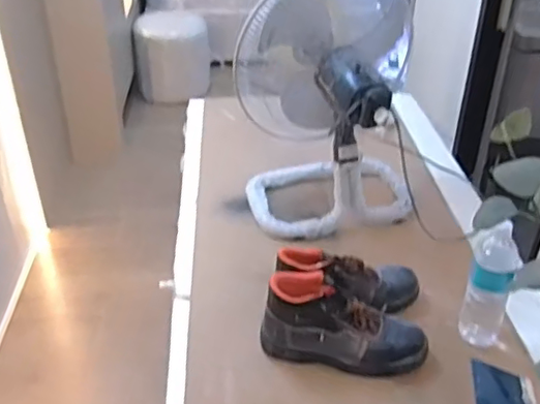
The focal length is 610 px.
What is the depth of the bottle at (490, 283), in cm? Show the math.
Endpoints: (505, 220), (479, 346)
Actual size: about 22.8 cm
Size in the image = sqrt((505 - 479)^2 + (346 - 220)^2) = 129 px
Depth = focal length * actual size / size in the image = 610 * 22.8 / 129 = 107.8 cm
